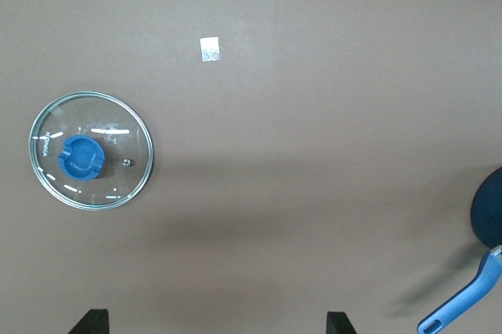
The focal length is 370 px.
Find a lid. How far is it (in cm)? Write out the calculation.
Location: (90, 150)
Opposite edges: (30, 150), (152, 150)
Apparent size = 152 - 30 = 122 px
Actual size ≈ 17.5 cm
Distance = focal length · actual size / apparent size = 370 · 17.5 / 122 = 53.1 cm
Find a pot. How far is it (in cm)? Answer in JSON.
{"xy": [492, 217], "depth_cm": 54.3}
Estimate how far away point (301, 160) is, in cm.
56.1
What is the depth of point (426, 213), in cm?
59.6
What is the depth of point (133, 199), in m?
0.56
